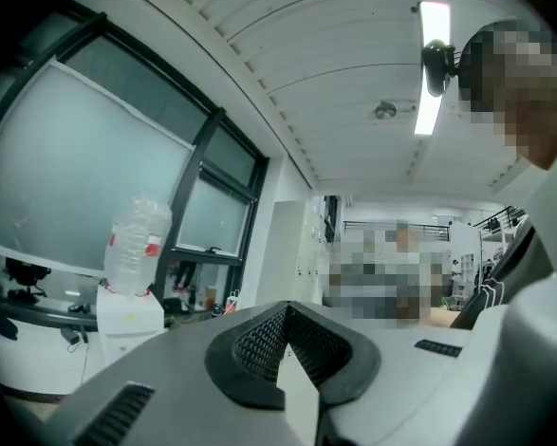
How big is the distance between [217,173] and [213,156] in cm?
29.5

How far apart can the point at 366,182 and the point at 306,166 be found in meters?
1.196

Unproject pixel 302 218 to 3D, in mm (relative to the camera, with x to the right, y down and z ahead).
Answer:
(247, -45, 1480)

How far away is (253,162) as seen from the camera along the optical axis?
203.8cm

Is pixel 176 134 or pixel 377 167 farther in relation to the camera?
pixel 377 167

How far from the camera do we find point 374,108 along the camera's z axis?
1.161 m

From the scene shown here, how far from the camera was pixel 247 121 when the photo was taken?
1.484 meters

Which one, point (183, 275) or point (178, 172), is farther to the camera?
point (183, 275)

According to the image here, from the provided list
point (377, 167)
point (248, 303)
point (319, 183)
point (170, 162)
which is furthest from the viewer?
point (319, 183)

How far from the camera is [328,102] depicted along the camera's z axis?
129.3cm

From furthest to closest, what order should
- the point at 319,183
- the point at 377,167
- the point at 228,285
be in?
the point at 319,183, the point at 377,167, the point at 228,285

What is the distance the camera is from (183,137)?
113.1 centimetres

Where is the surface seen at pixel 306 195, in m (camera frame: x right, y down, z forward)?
(0.551, -0.531, 2.732)

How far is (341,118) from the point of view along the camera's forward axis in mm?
1436

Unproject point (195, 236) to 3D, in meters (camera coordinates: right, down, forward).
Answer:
(-0.780, 0.124, 1.254)

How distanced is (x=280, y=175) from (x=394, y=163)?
184.2 centimetres

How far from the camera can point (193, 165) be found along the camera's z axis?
1.131 m

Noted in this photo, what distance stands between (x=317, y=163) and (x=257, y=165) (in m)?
1.072

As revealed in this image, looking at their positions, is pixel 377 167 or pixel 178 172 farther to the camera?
pixel 377 167

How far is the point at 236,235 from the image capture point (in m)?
1.703

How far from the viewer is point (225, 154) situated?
159.0 cm

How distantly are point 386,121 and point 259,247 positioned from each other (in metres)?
2.153

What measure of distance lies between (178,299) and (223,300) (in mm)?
586
